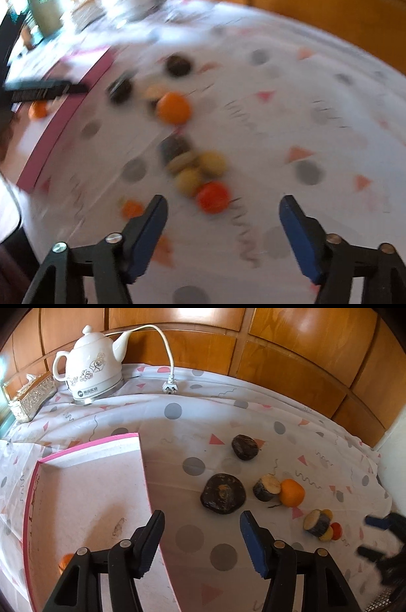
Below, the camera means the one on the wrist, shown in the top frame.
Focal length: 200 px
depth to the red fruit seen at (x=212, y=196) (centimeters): 17.0
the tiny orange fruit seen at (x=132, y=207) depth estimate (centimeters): 16.5
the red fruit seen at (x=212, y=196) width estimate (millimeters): 31
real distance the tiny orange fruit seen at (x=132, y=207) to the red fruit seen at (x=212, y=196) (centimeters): 7.5
